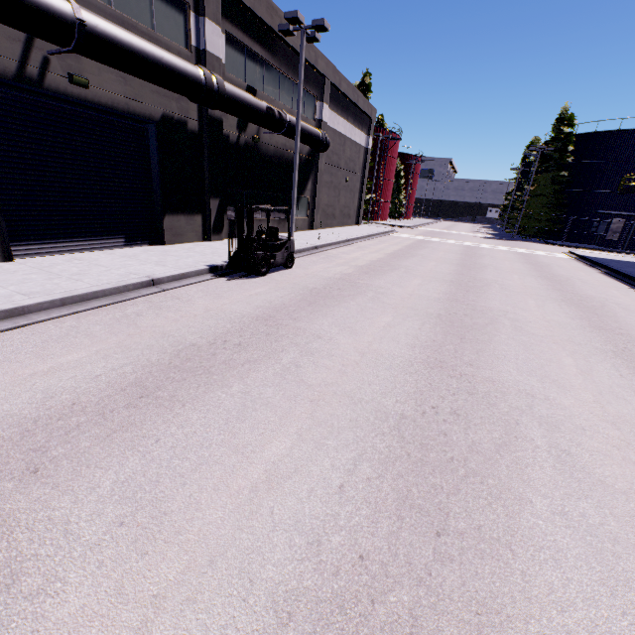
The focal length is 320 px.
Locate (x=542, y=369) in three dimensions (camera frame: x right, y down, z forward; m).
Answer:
(4.23, 0.98, 5.98)

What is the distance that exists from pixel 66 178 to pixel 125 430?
32.7 feet

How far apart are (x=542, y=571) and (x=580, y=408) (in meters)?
3.25

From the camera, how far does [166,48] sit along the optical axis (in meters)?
11.3

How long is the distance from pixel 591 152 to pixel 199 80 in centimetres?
4477

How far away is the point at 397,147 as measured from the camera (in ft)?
156

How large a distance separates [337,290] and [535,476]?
7.22m

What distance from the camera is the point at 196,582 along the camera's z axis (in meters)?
2.28

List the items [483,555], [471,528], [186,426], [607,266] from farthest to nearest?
[607,266] > [186,426] > [471,528] > [483,555]

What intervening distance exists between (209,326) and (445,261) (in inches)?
582

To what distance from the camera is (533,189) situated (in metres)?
39.1

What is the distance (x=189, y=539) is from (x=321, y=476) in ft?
4.23

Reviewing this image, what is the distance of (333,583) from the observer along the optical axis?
2.34 meters

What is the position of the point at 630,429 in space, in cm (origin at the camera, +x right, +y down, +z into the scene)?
(440, 157, 446)

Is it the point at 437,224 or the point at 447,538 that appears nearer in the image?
the point at 447,538

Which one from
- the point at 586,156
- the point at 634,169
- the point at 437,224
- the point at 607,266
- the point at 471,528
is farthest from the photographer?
the point at 437,224

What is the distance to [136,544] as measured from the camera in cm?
248

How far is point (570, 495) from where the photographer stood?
10.8 feet

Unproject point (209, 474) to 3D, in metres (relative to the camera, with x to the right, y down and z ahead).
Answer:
(-1.07, 1.56, 3.14)

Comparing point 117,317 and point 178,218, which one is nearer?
point 117,317

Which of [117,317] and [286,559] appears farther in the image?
[117,317]

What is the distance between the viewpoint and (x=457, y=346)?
6645 mm

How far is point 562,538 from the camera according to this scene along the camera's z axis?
9.31ft
